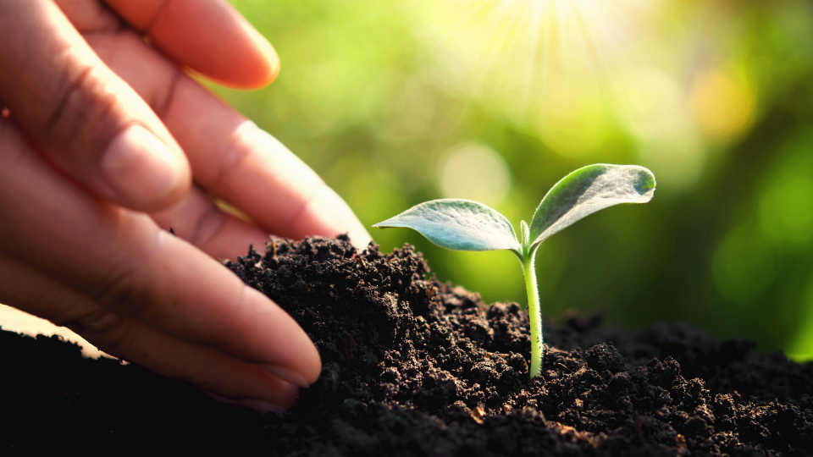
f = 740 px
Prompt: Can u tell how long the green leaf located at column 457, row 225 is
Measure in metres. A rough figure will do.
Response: around 0.03 m

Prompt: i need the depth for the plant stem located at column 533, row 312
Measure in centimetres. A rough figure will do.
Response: around 16 cm

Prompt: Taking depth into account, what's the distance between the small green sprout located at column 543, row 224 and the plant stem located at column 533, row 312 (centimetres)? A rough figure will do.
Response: around 2 cm

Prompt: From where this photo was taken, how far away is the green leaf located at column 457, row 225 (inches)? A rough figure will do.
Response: around 6 in

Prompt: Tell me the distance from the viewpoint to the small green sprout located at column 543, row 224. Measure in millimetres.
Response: around 161 mm

